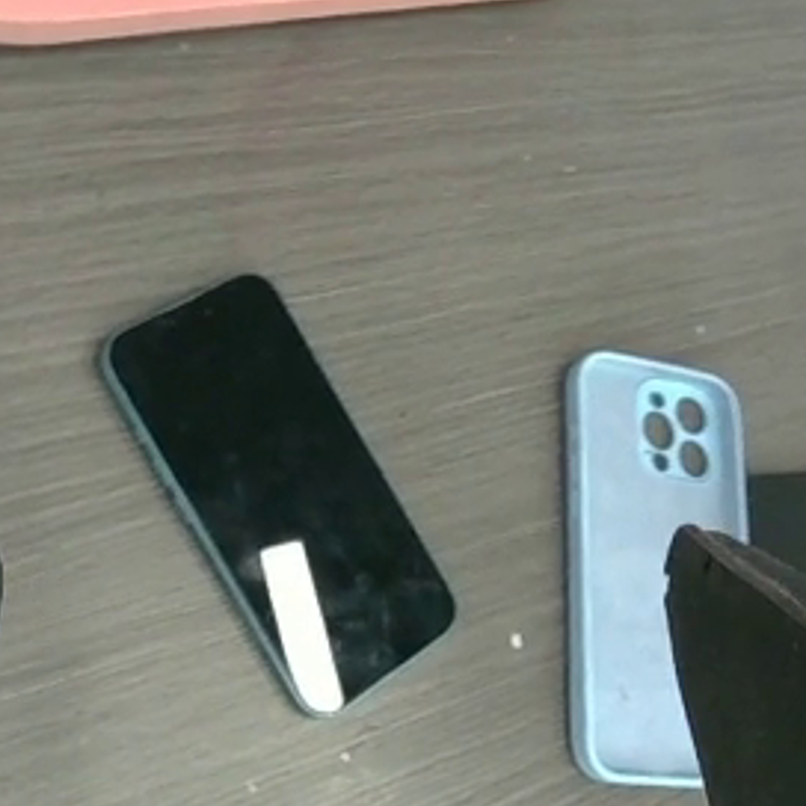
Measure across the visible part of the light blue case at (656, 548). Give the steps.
Real size ≈ 16.7 cm
Edge pixels: (656, 362), (656, 783)
Apparent size = 783 - 362 = 421 px
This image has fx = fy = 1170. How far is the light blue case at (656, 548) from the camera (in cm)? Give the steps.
Distance = focal length · real size / apparent size = 1170 · 16.7 / 421 = 46.4 cm
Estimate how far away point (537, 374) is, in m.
0.47
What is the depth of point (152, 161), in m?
0.42
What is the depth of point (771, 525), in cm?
48.8
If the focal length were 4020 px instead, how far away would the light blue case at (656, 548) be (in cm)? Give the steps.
Distance = focal length · real size / apparent size = 4020 · 16.7 / 421 = 159.5 cm
